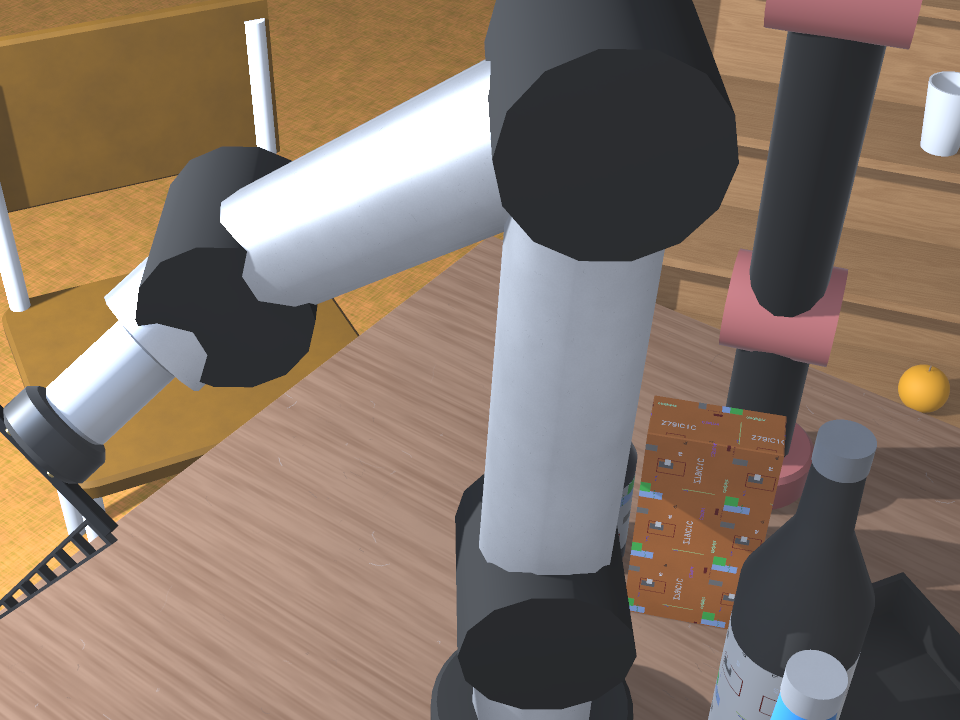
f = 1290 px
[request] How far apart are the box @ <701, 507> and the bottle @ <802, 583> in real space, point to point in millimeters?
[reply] The straight-line distance between the box @ <701, 507> and the bottle @ <802, 583> is 181mm.
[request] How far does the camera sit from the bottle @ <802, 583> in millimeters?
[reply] The camera is separated from the bottle @ <802, 583> by 700mm.
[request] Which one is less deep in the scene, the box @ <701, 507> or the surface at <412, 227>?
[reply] Comparing the box @ <701, 507> and the surface at <412, 227>, the smaller distance from the camera belongs to the surface at <412, 227>.
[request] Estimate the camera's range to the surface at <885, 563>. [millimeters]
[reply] The surface at <885, 563> lies at roughly 1002mm from the camera.
